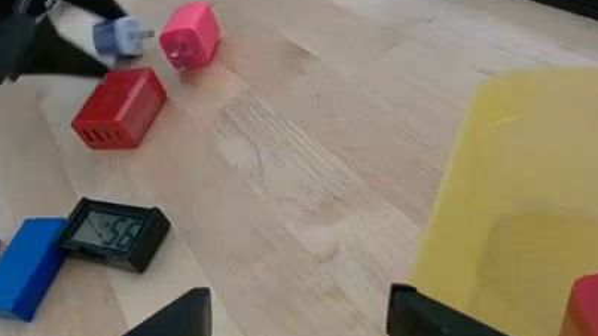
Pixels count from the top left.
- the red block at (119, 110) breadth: 69 millimetres
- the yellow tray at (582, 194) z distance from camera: 188 millimetres
